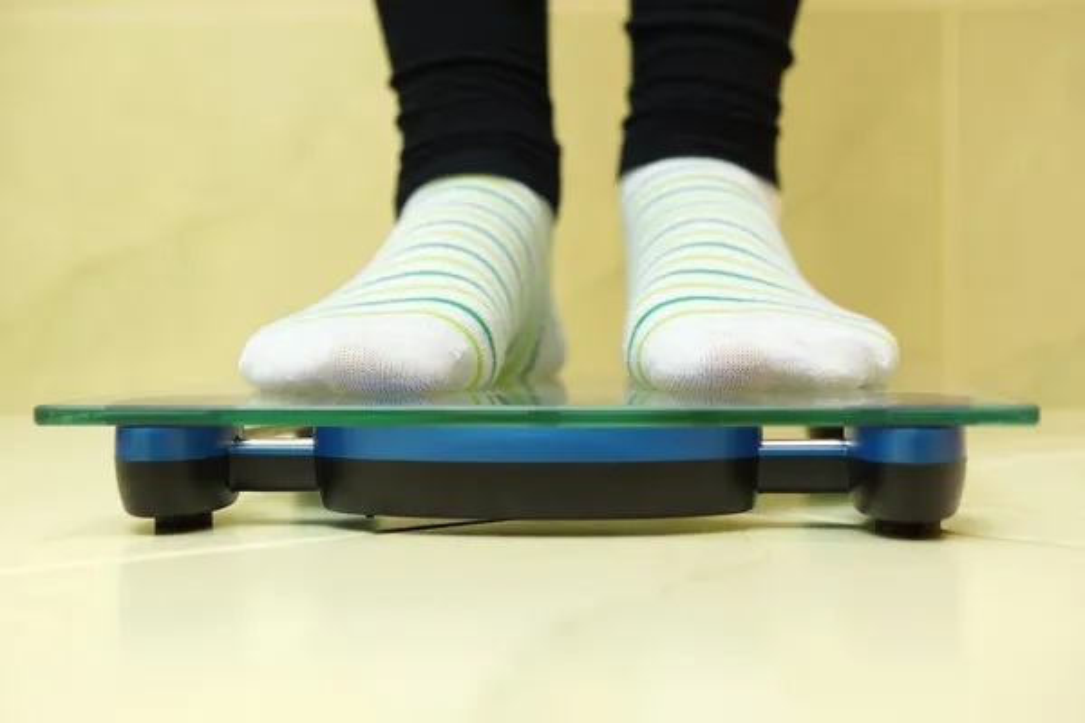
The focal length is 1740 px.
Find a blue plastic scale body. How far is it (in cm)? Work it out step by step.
Location: (550, 441)
Endpoints: (116, 441), (962, 441)
Size in pixels = 962 - 116 = 846 px
Physical size ~ 26.7 cm
Distance = focal length * physical size / size in pixels = 1740 * 26.7 / 846 = 54.9 cm
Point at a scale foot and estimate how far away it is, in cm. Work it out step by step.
Location: (908, 530)
Endpoints: (874, 528), (941, 532)
Size in pixels = sqrt((941 - 874)**2 + (532 - 528)**2) = 67 px
Physical size ~ 2.1 cm
Distance = focal length * physical size / size in pixels = 1740 * 2.1 / 67 = 54.5 cm
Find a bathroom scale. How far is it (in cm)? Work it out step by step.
Location: (541, 449)
Endpoints: (35, 413), (1033, 420)
Size in pixels = sqrt((1033 - 35)**2 + (420 - 413)**2) = 998 px
Physical size ~ 31.6 cm
Distance = focal length * physical size / size in pixels = 1740 * 31.6 / 998 = 55.1 cm
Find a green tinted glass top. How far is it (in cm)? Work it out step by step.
Location: (541, 405)
Endpoints: (35, 413), (1033, 405)
Size in pixels = sqrt((1033 - 35)**2 + (413 - 405)**2) = 998 px
Physical size ~ 30.6 cm
Distance = focal length * physical size / size in pixels = 1740 * 30.6 / 998 = 53.4 cm
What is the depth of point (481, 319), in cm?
64.4
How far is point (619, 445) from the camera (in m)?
0.545
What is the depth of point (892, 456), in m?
0.530
